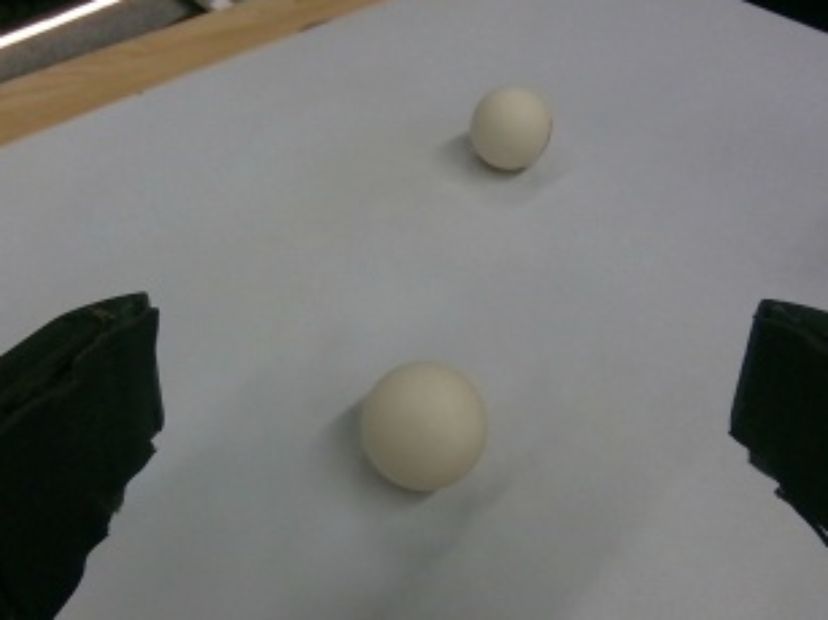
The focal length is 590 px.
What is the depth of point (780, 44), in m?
0.399
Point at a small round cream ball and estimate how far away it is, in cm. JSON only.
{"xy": [424, 427], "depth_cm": 17.0}
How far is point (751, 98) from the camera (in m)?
0.355
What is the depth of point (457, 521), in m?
0.188
